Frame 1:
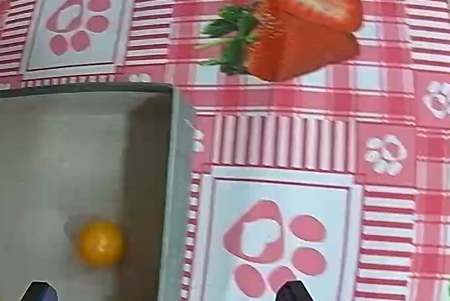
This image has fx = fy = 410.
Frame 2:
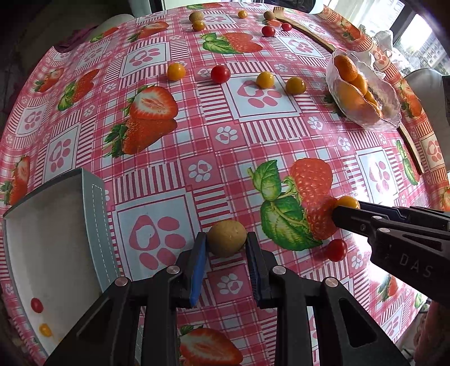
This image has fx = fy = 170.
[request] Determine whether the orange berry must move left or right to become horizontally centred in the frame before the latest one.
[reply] right
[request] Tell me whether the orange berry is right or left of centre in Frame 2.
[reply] right
